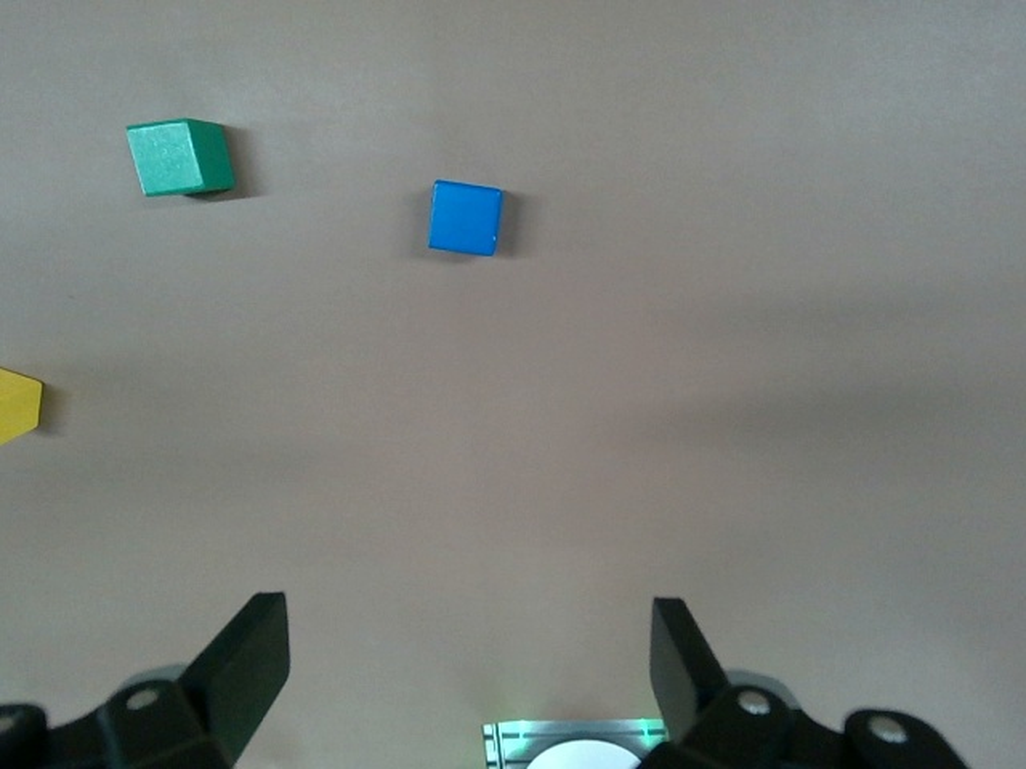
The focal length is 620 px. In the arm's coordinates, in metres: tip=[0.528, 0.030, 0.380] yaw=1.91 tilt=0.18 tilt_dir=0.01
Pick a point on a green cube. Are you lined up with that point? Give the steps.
Green cube: at (180, 156)
Going straight down, the gripper lands at: (525, 331)
Gap right in the image ≈ -0.250 m
Gap up in the image ≈ 0.141 m
Image right, in the arm's axes = (cos(yaw), sin(yaw)) = (cos(1.91), sin(1.91)) = (-0.333, 0.943)
Image up, in the arm's axes = (-sin(yaw), cos(yaw)) = (-0.943, -0.333)
Move = gap right × image right + gap up × image up = -0.250 × (-0.333, 0.943) + 0.141 × (-0.943, -0.333) = (-0.050, -0.283) m
Goal = tip + move = (0.528, 0.030) + (-0.050, -0.283) = (0.478, -0.253) m
Distance to move = √((-0.050)² + (-0.283)²) = 0.287 m
Lined up (within 0.02 m)? 0.287 ≥ 0.02, so no
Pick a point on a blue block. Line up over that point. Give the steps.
Blue block: at (465, 209)
Going straight down, the gripper lands at: (525, 331)
Gap right in the image ≈ -0.042 m
Gap up in the image ≈ 0.101 m
Image right, in the arm's axes = (cos(yaw), sin(yaw)) = (cos(1.91), sin(1.91)) = (-0.333, 0.943)
Image up, in the arm's axes = (-sin(yaw), cos(yaw)) = (-0.943, -0.333)
Move = gap right × image right + gap up × image up = -0.042 × (-0.333, 0.943) + 0.101 × (-0.943, -0.333) = (-0.081, -0.073) m
Goal = tip + move = (0.528, 0.030) + (-0.081, -0.073) = (0.447, -0.043) m
Distance to move = √((-0.081)² + (-0.073)²) = 0.109 m
Lined up to begin with (within 0.02 m)? 0.109 ≥ 0.02, so no
